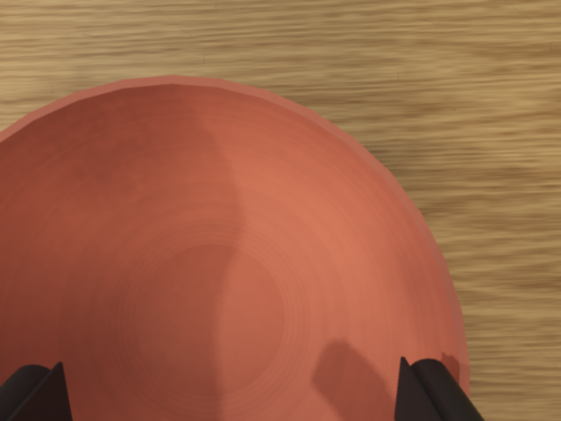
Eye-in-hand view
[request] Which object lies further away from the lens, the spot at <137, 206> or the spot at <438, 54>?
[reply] the spot at <438, 54>
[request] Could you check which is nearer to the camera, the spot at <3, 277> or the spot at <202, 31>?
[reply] the spot at <3, 277>
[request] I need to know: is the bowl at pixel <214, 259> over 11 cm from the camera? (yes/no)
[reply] yes
